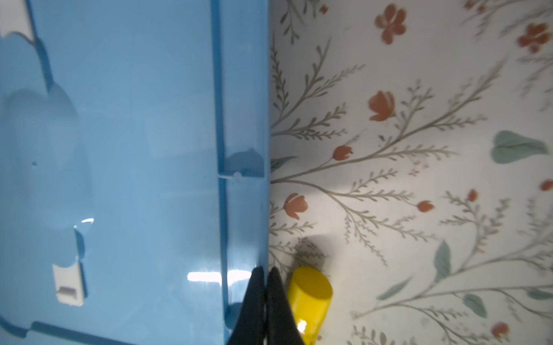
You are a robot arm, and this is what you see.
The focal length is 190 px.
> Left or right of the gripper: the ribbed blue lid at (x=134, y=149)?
left
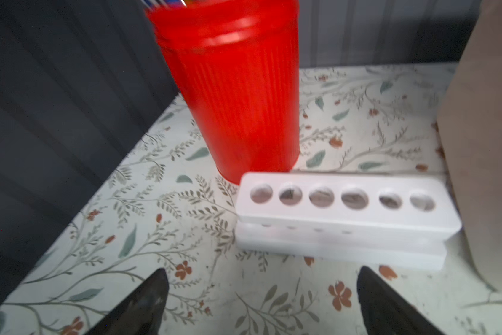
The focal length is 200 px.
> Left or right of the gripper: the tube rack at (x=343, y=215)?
right
